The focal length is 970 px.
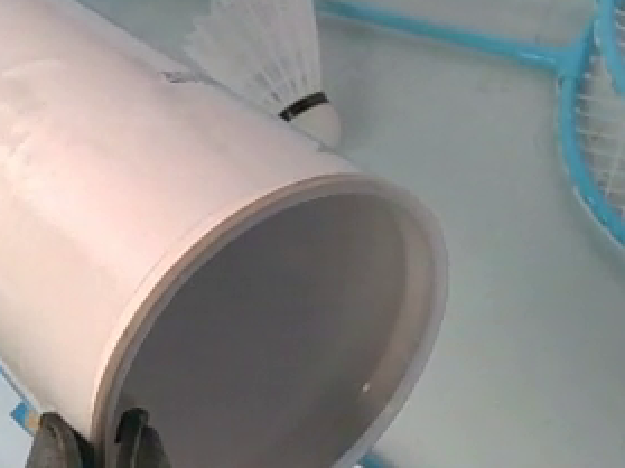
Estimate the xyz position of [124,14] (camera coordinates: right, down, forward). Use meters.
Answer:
(-0.098, -0.112, 0.500)

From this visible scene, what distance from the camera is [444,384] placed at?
41.0 cm

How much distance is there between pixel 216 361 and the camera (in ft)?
0.545

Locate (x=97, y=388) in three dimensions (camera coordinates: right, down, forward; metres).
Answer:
(-0.030, 0.021, 0.130)

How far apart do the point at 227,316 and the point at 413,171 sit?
297 mm

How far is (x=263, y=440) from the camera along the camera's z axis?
0.555ft

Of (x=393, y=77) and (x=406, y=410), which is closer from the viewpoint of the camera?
(x=406, y=410)

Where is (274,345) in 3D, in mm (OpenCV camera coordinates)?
(-7, 20, 170)

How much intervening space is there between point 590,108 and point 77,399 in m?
0.371

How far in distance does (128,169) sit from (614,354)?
31.4cm

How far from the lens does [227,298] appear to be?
0.166 metres

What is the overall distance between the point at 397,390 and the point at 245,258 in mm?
35

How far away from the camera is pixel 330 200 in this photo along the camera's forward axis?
15.8cm

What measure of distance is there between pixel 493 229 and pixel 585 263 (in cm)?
3.9

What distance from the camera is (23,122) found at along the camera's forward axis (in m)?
0.156

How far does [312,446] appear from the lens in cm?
17.1

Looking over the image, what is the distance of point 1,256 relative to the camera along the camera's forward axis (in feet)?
0.483

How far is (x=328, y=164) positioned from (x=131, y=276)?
3.4cm

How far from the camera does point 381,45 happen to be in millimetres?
486
